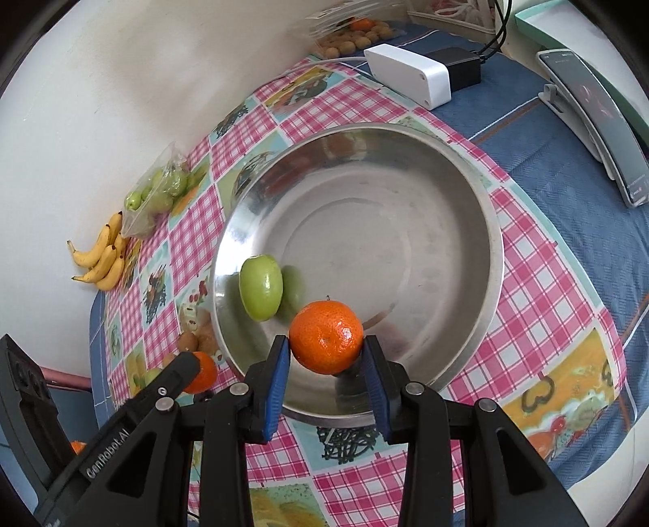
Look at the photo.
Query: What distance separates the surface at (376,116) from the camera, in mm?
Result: Approximately 219 millimeters.
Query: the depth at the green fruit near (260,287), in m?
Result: Roughly 0.189 meters from the viewpoint.
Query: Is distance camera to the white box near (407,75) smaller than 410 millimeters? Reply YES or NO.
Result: YES
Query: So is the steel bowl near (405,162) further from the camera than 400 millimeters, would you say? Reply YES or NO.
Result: NO
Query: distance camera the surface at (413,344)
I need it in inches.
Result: 6.0 inches.
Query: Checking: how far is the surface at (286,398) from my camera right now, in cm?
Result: Close to 15.8 centimeters.
